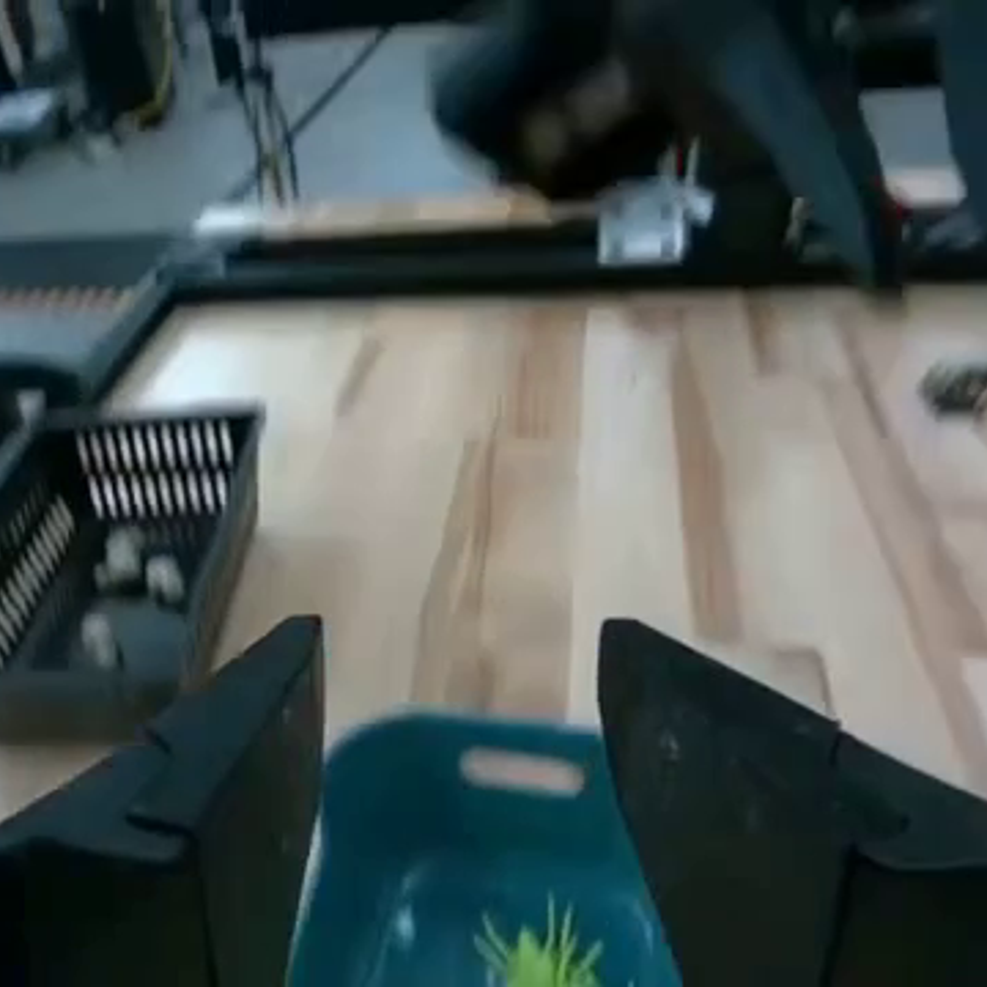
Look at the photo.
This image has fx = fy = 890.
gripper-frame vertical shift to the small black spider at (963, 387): 3.6 cm down
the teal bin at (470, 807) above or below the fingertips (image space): below
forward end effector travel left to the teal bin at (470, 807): 11.1 cm
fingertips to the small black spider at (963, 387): 41.2 cm
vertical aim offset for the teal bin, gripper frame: 11.2 cm down
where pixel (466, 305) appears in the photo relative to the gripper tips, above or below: above
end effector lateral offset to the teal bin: 1.4 cm to the right
